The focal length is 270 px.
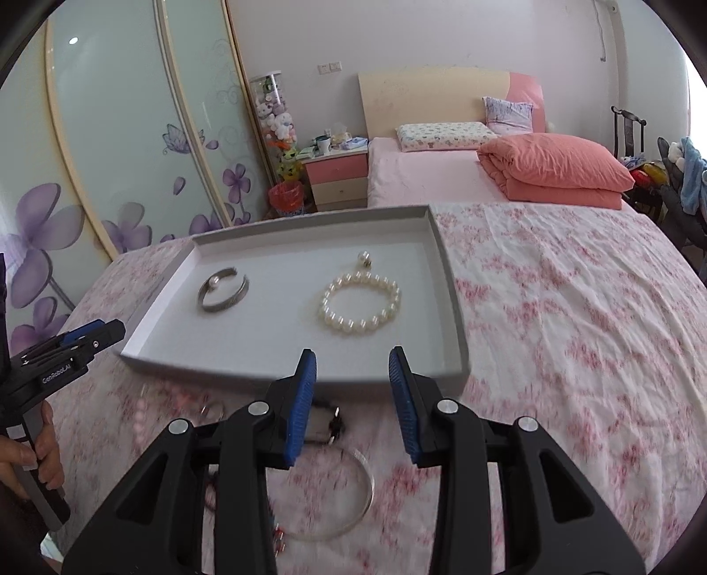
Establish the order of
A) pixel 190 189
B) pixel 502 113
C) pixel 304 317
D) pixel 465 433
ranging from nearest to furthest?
pixel 465 433 < pixel 304 317 < pixel 190 189 < pixel 502 113

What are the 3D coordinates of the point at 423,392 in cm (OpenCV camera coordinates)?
(2.4, 3.5, 8.5)

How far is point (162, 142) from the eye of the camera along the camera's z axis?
3.157 feet

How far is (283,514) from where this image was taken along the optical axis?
11.5cm

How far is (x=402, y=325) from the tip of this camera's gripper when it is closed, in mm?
88

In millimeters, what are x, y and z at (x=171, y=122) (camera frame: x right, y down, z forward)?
(-942, -853, 987)

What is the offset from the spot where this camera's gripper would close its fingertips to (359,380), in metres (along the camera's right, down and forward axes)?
(0.002, 0.014, 0.015)

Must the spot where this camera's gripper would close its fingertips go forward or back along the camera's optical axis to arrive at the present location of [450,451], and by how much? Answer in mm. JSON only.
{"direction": "back", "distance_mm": 71}

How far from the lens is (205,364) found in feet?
0.69

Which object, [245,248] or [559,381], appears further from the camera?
[245,248]

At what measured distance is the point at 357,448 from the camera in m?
0.14

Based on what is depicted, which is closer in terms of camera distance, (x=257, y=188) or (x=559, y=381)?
(x=559, y=381)

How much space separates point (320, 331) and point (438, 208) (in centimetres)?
23.4

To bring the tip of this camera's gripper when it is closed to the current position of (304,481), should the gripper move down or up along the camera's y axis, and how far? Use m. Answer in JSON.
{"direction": "down", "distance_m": 0.080}

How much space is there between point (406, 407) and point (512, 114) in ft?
7.22

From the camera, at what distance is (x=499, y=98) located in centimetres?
146.8

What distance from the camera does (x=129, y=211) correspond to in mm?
823

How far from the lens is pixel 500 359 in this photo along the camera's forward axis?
6.71 inches

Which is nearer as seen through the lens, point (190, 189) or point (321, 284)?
point (321, 284)

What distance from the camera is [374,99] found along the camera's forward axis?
1.64 metres

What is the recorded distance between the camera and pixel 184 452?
0.05 meters

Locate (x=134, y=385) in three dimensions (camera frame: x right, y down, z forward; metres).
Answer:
(-0.224, 0.100, 0.199)

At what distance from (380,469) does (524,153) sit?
1128 mm

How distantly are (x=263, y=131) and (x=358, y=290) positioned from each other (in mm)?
2060

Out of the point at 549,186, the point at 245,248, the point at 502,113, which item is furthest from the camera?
the point at 502,113

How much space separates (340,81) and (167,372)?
214.9 cm

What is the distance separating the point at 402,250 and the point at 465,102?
2.00m
